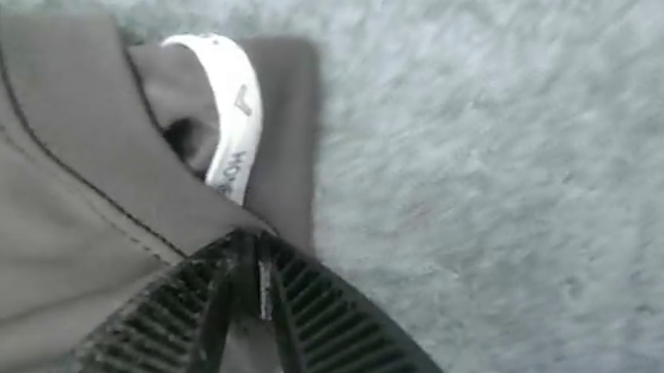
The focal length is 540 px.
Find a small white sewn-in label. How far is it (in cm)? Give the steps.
Pixel: (227, 67)
Edges: (201, 35), (247, 180)
Size in the image = √((247 - 201)² + (180 - 35)²) = 152 px
Actual size ≈ 3.2 cm
Distance from the camera = focal length × actual size / size in the image = 540 × 3.2 / 152 = 11.4 cm
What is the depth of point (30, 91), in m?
0.114
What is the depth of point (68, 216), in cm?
12.1
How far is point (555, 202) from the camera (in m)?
0.122
